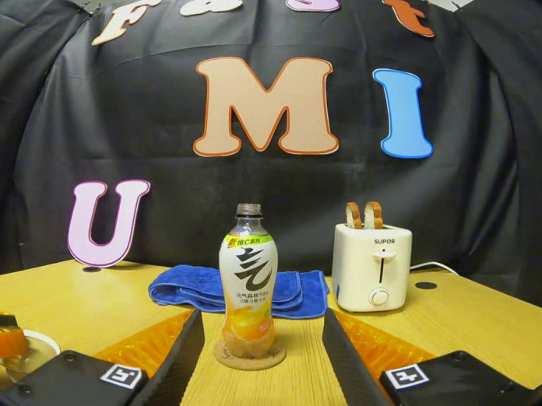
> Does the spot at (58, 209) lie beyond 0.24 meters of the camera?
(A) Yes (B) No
A
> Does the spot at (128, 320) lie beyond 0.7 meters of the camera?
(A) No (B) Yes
A
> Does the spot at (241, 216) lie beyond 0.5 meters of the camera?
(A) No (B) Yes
A
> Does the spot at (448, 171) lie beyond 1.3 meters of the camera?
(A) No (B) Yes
A
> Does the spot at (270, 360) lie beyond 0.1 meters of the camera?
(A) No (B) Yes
B
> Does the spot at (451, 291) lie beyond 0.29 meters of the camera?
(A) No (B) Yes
B
